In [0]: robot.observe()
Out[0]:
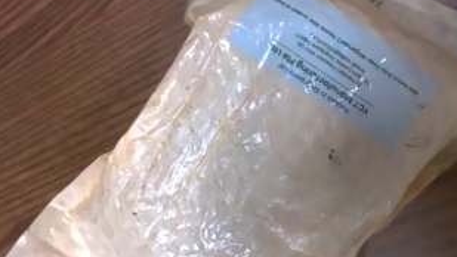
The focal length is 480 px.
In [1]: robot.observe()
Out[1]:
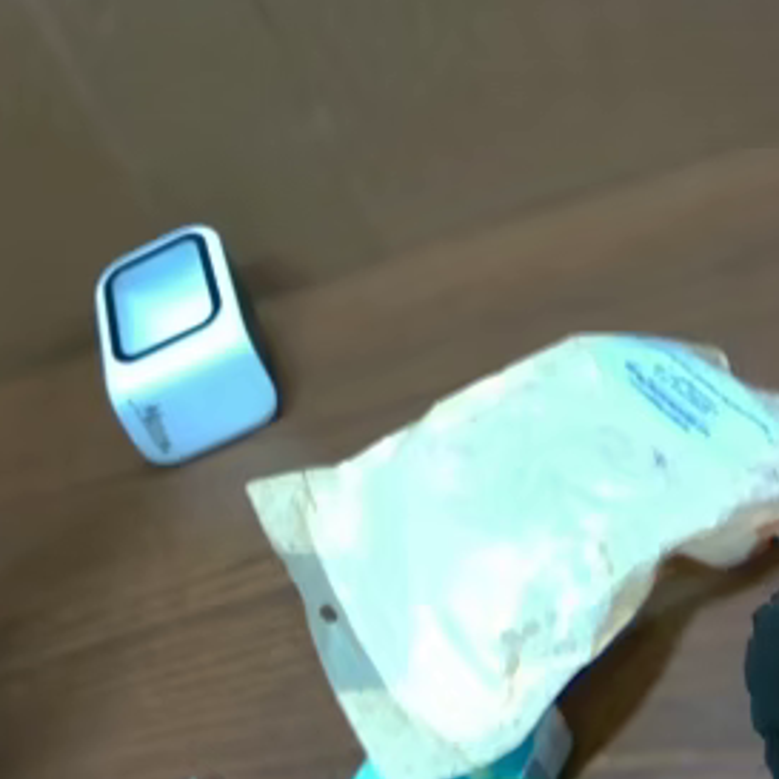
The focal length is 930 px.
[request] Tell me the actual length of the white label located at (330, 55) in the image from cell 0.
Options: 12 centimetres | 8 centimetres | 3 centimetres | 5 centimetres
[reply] 8 centimetres
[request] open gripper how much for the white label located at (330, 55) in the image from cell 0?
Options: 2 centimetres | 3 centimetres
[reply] 3 centimetres
